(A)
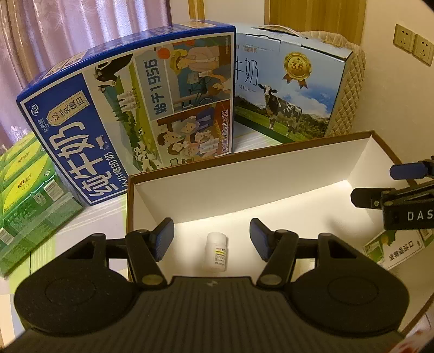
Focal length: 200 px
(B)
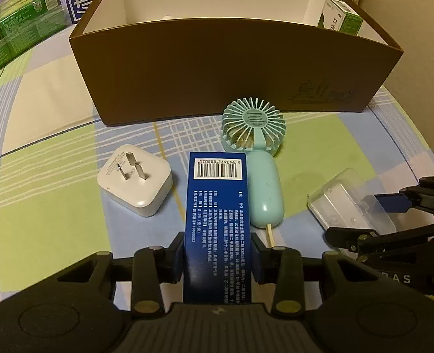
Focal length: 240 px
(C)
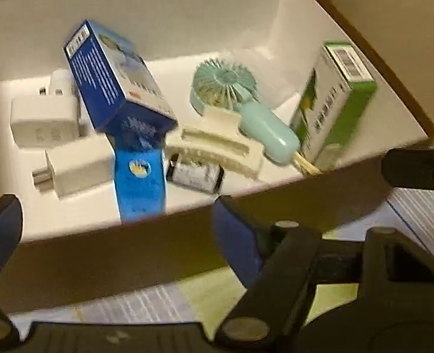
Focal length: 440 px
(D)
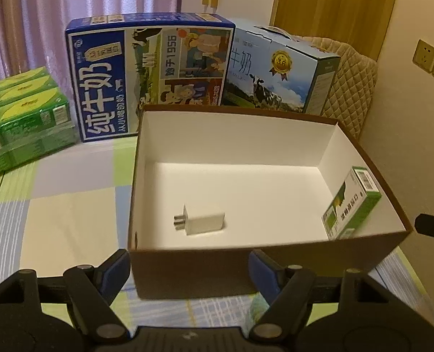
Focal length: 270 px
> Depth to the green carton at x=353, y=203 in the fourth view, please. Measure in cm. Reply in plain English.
The range from the camera to the green carton at x=353, y=203 in the fourth view is 33.5 cm.
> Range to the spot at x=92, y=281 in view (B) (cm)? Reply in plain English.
The depth of the spot at x=92, y=281 in view (B) is 7.0 cm.
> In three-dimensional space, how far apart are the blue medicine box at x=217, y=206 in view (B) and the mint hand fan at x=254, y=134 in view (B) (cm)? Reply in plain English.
The segment joining the blue medicine box at x=217, y=206 in view (B) and the mint hand fan at x=254, y=134 in view (B) has a length of 9.7 cm.
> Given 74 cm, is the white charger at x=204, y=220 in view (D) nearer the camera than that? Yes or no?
Yes
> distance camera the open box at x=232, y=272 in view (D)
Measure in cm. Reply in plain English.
From the look of it, the open box at x=232, y=272 in view (D) is 25.3 cm from the camera.
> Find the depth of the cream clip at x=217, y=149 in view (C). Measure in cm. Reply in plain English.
The distance between the camera and the cream clip at x=217, y=149 in view (C) comes out to 38.4 cm.
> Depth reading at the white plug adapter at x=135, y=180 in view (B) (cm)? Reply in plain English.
The camera sees the white plug adapter at x=135, y=180 in view (B) at a depth of 19.3 cm.
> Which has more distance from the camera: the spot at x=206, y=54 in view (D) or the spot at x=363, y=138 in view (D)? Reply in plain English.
Of the spot at x=363, y=138 in view (D) and the spot at x=206, y=54 in view (D), the camera is farther from the spot at x=363, y=138 in view (D).
